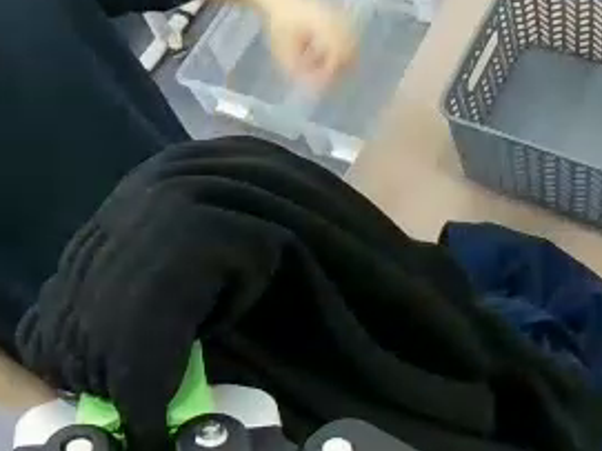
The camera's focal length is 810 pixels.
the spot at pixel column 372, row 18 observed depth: 2170 millimeters
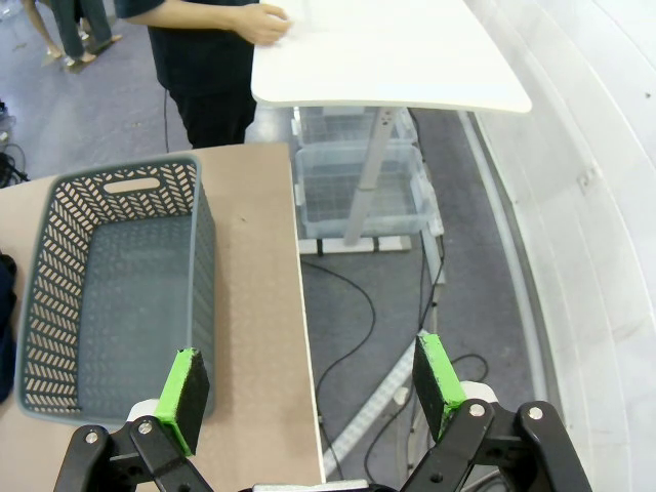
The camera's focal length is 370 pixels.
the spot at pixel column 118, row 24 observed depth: 2160 millimeters
